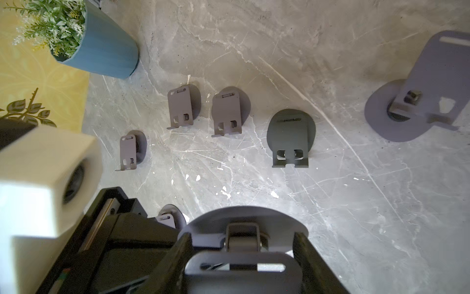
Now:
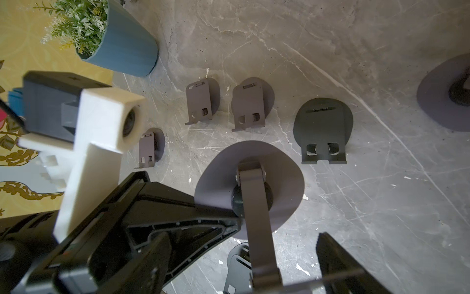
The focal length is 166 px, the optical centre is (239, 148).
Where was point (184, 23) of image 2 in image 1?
[165, 28]
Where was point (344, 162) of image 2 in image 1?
[307, 166]
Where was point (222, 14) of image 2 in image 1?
[202, 24]
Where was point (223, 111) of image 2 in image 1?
[204, 117]
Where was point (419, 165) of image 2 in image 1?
[365, 168]
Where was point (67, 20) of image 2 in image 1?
[41, 21]
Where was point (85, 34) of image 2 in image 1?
[61, 36]
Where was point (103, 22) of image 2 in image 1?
[81, 26]
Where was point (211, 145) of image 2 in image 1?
[193, 148]
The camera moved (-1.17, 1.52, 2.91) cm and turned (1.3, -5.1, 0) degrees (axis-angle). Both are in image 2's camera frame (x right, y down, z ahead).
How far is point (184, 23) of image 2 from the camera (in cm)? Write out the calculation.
Same point in image 1: (165, 28)
Lens distortion: small, but non-square pixels can throw off triangulation
Depth by eye ~ 39.8 cm
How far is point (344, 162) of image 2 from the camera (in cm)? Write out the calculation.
Same point in image 1: (307, 166)
Lens distortion: small
Without the rotation = (307, 166) rotated by (-1.3, 5.1, 0) degrees = (325, 171)
Disparity in x = 325 - 344 = -19 px
Pixels from centre = 325 - 239 = 86 px
Depth = (focal length * move right - pixels from centre * move ahead) / disparity = (166 * (-1.17) - 86 * 2.91) / (-19) = (-194.22 - 250.26) / (-19) = -444.48 / (-19) = 23.4 cm
